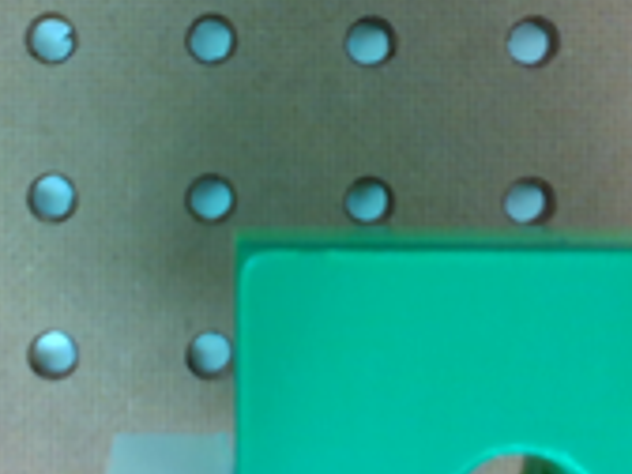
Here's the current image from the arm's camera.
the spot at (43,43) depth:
17.9 centimeters
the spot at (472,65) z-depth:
18.3 centimeters
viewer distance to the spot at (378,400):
11.9 centimeters
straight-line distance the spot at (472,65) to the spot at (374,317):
7.7 centimeters
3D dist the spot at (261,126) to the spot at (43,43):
3.7 centimeters
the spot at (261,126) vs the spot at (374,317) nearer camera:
The spot at (374,317)
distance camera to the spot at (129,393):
18.5 centimeters
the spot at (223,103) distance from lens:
18.0 centimeters
